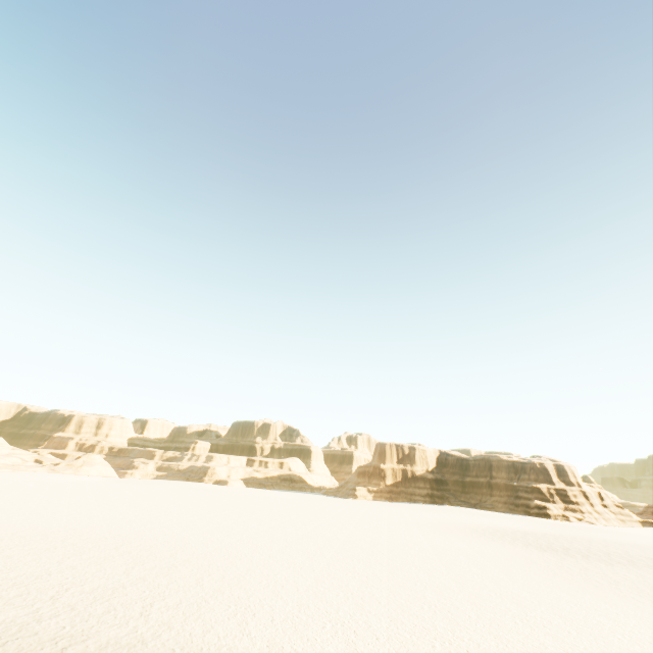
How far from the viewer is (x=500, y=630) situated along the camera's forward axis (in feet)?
41.2

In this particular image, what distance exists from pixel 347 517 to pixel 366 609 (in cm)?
3443

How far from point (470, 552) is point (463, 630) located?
18622 mm

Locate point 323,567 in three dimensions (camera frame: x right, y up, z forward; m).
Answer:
(-0.15, -14.05, 19.02)

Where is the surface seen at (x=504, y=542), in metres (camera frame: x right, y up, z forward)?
(19.14, -23.19, 35.09)

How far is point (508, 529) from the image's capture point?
159 feet

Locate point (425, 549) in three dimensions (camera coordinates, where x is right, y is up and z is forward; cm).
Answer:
(830, -1861, 2725)

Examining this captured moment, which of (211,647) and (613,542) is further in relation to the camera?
(613,542)

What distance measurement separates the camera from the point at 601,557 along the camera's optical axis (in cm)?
3091

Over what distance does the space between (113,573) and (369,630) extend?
11.8m

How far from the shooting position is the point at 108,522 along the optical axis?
2652 cm

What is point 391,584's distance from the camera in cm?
1706

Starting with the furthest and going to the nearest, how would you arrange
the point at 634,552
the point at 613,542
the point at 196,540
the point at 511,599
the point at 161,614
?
the point at 613,542 > the point at 634,552 > the point at 196,540 > the point at 511,599 > the point at 161,614

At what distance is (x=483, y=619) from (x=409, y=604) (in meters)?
2.94

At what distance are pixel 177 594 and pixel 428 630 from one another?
9.87 m

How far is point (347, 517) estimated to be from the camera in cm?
4459

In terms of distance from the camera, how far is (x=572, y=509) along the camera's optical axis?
241 ft

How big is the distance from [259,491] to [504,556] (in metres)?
63.2

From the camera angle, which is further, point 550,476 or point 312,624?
point 550,476

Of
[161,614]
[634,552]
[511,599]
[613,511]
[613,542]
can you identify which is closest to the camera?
[161,614]

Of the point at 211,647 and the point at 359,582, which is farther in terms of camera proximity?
the point at 359,582

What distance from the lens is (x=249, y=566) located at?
17906 mm

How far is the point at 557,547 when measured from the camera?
34812 millimetres
